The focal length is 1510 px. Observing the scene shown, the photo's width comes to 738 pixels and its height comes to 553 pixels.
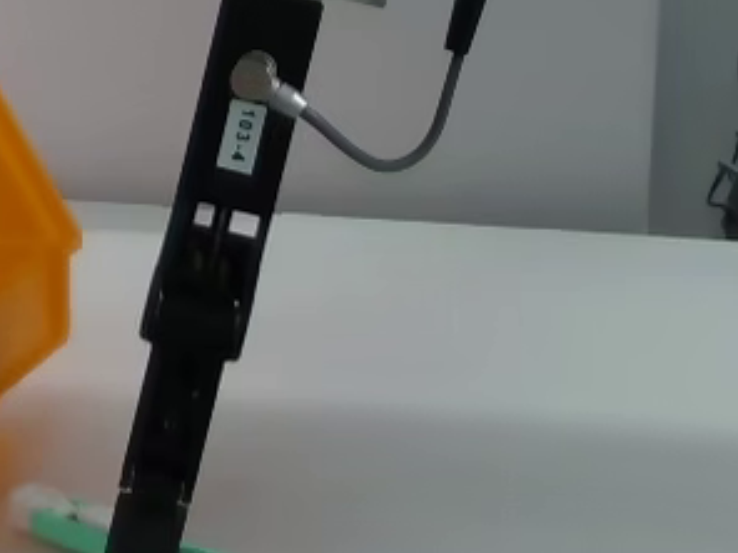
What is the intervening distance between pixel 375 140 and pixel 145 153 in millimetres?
125

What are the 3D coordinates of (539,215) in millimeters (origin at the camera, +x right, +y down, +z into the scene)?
(89, -32, 798)

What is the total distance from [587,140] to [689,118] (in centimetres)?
154.3

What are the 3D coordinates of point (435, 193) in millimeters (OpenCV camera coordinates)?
(35, -44, 801)

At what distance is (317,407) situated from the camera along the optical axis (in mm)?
527

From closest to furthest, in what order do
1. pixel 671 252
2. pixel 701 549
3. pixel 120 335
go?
pixel 701 549 → pixel 120 335 → pixel 671 252

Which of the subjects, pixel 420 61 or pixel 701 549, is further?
pixel 420 61

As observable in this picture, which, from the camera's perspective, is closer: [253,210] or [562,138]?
[253,210]

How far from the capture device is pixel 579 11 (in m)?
0.77

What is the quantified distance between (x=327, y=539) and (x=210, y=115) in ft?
0.46

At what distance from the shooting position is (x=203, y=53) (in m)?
0.79

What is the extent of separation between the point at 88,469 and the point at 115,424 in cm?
3.5

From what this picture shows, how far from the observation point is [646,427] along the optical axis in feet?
1.69

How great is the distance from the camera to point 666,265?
692 mm

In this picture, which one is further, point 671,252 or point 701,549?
point 671,252

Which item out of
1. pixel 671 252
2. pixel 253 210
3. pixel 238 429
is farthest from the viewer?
pixel 671 252

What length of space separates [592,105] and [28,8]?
0.989 feet

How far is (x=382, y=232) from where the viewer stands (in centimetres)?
74.6

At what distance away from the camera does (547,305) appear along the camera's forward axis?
0.64 m

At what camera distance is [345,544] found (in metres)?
0.43

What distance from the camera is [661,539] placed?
0.44m

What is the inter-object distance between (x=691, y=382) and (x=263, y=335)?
16.5 centimetres

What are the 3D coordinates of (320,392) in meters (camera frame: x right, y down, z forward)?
(-0.017, 0.041, 0.543)
